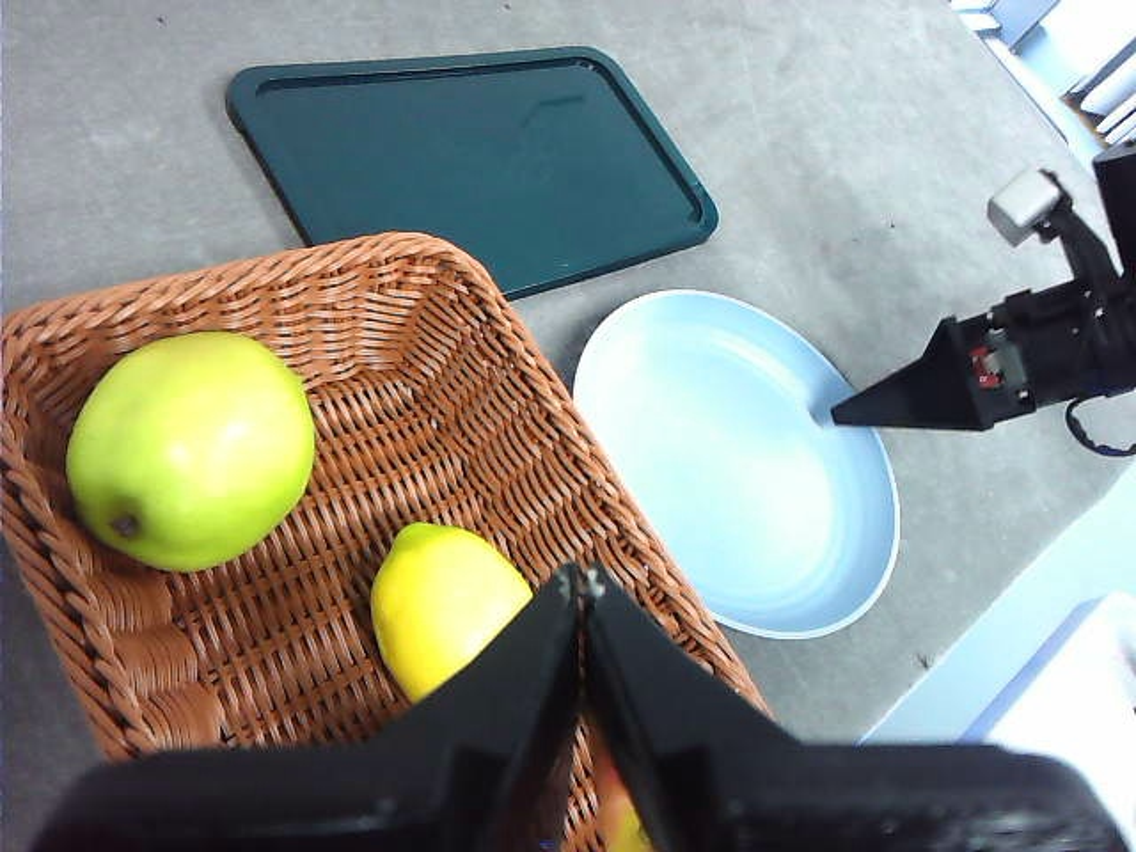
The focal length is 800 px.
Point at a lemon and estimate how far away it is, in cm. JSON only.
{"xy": [439, 606], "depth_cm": 27.3}
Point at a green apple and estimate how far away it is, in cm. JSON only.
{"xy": [189, 449], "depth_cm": 24.7}
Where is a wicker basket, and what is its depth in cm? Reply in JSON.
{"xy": [517, 428], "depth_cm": 34.9}
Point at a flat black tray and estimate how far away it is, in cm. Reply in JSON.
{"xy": [471, 160], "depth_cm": 46.9}
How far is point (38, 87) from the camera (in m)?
0.380
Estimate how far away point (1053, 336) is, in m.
0.393
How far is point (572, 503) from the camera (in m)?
0.338
